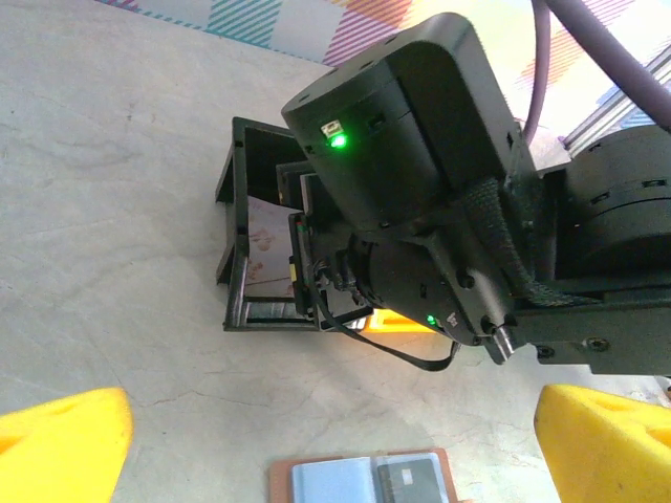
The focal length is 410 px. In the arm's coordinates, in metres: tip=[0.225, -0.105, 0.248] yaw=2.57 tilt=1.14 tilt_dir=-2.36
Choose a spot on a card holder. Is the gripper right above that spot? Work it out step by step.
Card holder: pixel (367, 480)
Where the gripper would land: below the picture
Error right in the picture ≈ 0.131 m
Error up in the picture ≈ 0.019 m
Picture right, in the arm's axes = (cos(yaw), sin(yaw)) = (cos(2.57), sin(2.57)) = (-0.841, 0.541)
Picture up, in the arm's axes = (-sin(yaw), cos(yaw)) = (-0.541, -0.841)
Move = error right × picture right + error up × picture up = 0.131 × (-0.841, 0.541) + 0.019 × (-0.541, -0.841) = (-0.120, 0.055) m
Goal = tip + move = (0.225, -0.105) + (-0.120, 0.055) = (0.105, -0.050) m
Length of the move = √((-0.120)² + 0.055²) = 0.132 m
Lined up (within 0.02 m)? 0.132 ≥ 0.02, so no
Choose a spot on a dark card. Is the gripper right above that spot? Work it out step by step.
Dark card: pixel (411, 480)
Where the gripper would land: below the picture
Error right in the picture ≈ 0.173 m
Error up in the picture ≈ 0.021 m
Picture right, in the arm's axes = (cos(yaw), sin(yaw)) = (cos(2.57), sin(2.57)) = (-0.841, 0.541)
Picture up, in the arm's axes = (-sin(yaw), cos(yaw)) = (-0.541, -0.841)
Move = error right × picture right + error up × picture up = 0.173 × (-0.841, 0.541) + 0.021 × (-0.541, -0.841) = (-0.157, 0.076) m
Goal = tip + move = (0.225, -0.105) + (-0.157, 0.076) = (0.068, -0.029) m
Length of the move = √((-0.157)² + 0.076²) = 0.174 m
Lined up (within 0.02 m)? 0.174 ≥ 0.02, so no
